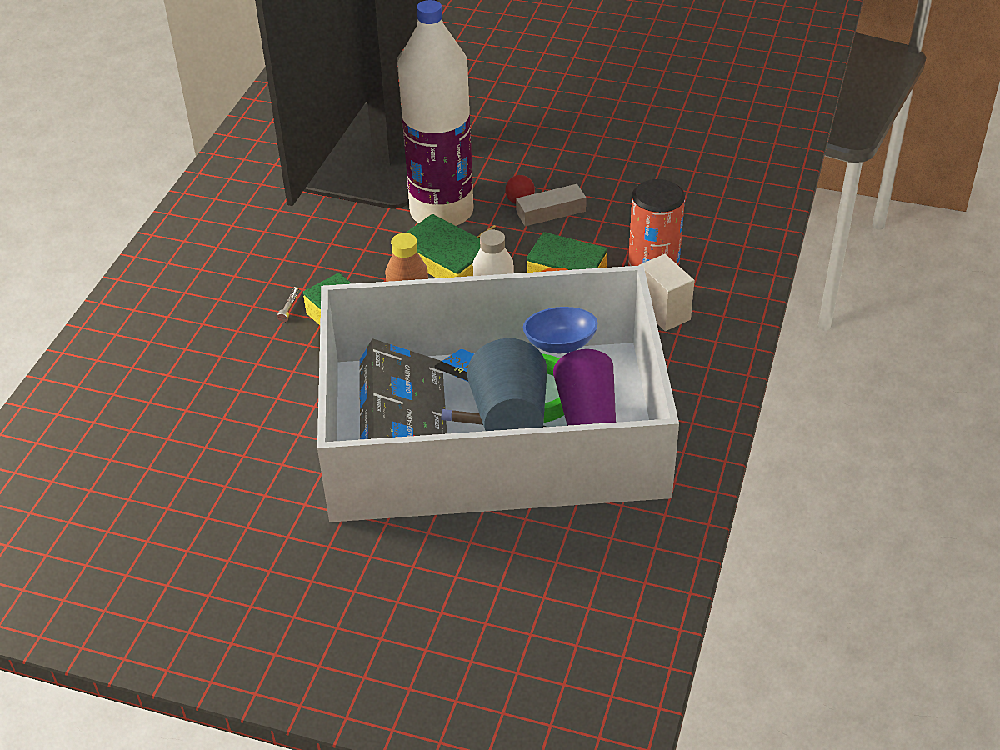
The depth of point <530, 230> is 1.9 m.
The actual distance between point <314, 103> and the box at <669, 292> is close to 0.5 m.
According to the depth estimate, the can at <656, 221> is 1.8 m from the camera.
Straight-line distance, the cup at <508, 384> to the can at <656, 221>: 0.4 m.
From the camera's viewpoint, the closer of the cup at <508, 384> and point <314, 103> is the cup at <508, 384>.
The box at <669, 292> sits 1.7 m from the camera.
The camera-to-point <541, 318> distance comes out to 1.7 m.
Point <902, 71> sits 2.9 m from the camera.
